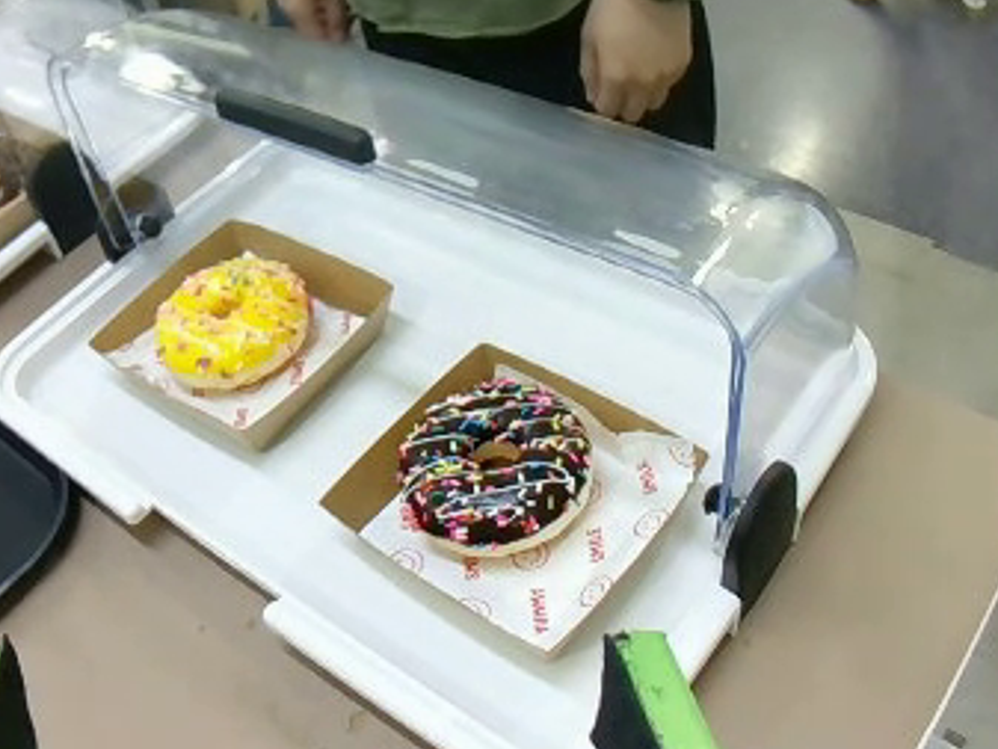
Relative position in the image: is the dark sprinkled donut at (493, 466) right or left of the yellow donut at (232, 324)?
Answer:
right
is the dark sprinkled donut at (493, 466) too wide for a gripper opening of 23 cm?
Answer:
nope
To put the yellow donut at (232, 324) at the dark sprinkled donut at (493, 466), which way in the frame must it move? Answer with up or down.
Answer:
down
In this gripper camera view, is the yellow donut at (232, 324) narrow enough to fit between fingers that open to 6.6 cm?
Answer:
nope
